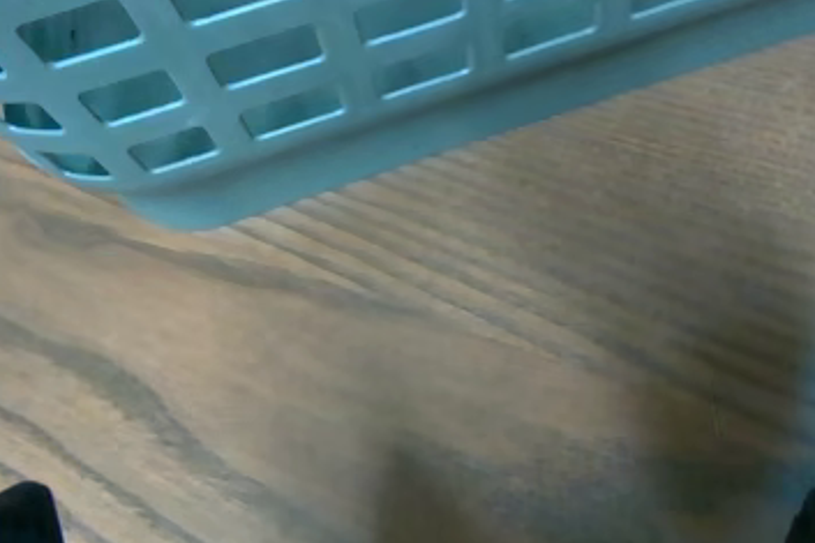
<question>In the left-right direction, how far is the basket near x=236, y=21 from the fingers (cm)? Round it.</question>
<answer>left: 4 centimetres</answer>
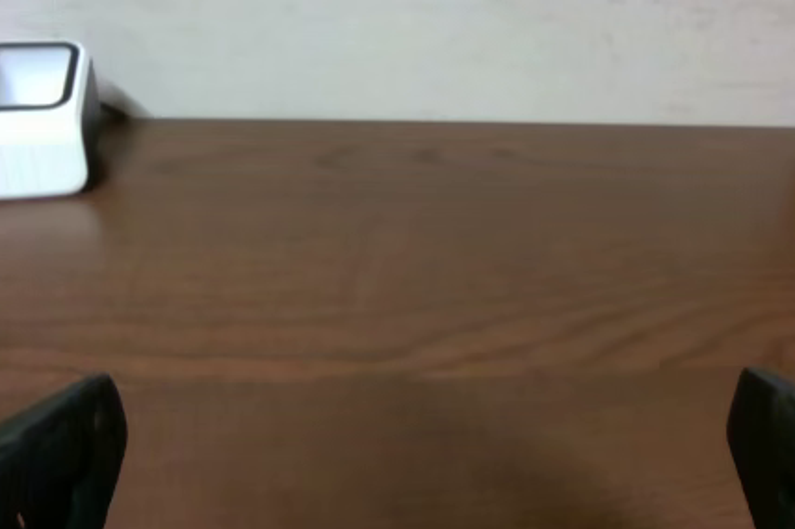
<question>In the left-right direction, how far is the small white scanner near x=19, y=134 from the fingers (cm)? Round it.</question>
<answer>left: 28 centimetres</answer>
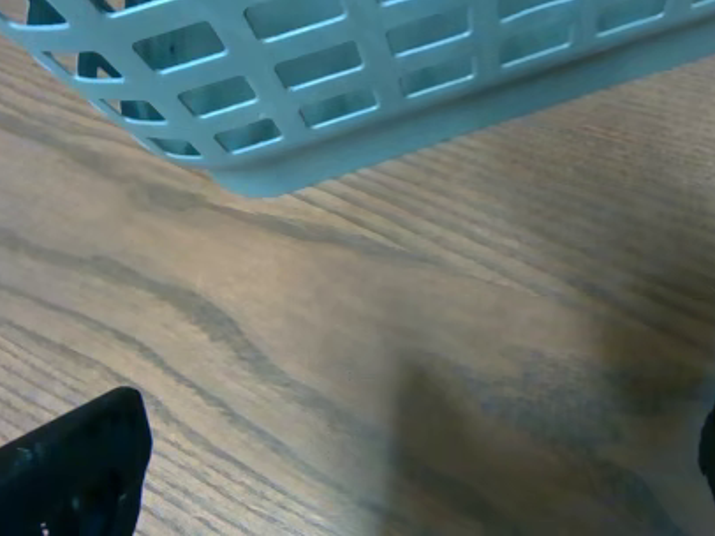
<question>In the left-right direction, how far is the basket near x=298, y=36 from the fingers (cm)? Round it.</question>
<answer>left: 3 centimetres</answer>
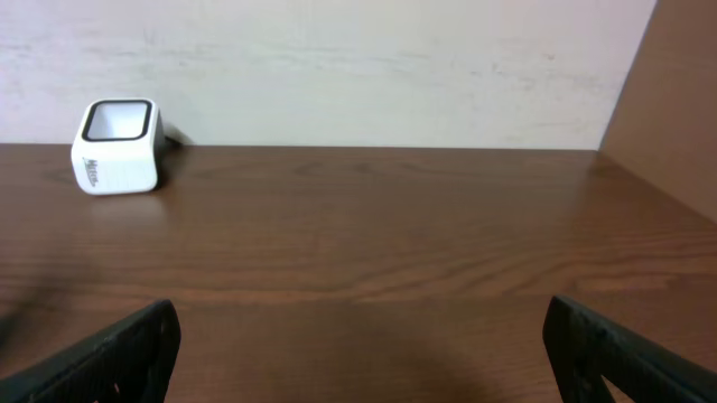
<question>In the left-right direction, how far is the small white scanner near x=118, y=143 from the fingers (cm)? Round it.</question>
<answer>left: 28 centimetres</answer>
